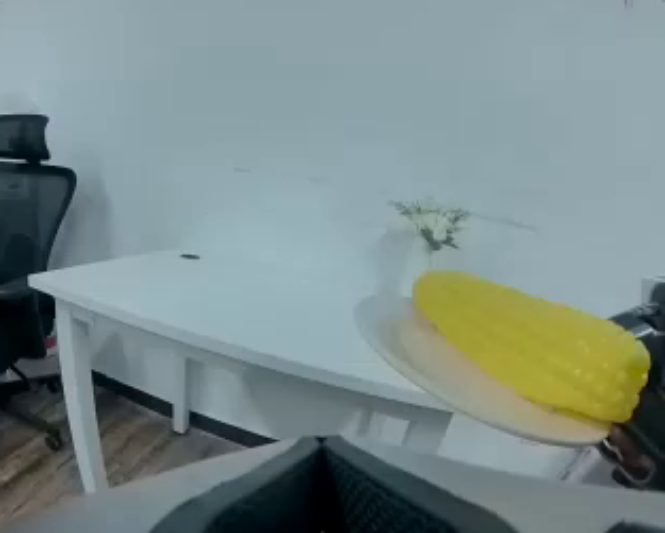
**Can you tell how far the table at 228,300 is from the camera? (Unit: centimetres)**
Roughly 69.5cm

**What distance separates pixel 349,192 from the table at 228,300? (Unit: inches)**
Roughly 22.5in

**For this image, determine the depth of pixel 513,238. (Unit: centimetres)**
Roughly 101.0cm

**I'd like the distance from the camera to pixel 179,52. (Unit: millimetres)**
Roughly 1069mm

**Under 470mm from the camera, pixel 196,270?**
No

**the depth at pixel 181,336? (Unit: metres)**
Roughly 0.502m

